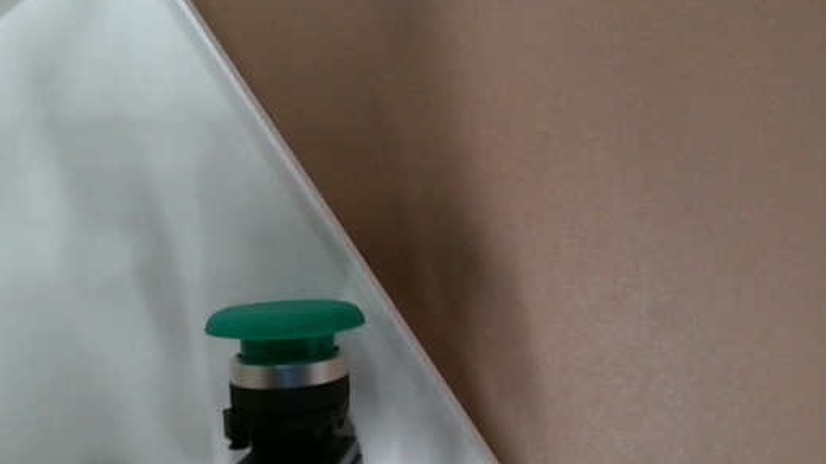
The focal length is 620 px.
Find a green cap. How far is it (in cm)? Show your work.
Location: (277, 332)
Endpoints: (212, 335), (346, 329)
Apparent size = √((346 - 212)² + (335 - 329)²) = 134 px
True size ≈ 3.3 cm
Depth = focal length × true size / apparent size = 620 × 3.3 / 134 = 15.3 cm
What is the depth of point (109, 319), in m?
0.194
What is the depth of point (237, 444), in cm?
15.3
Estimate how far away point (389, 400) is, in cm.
18.4
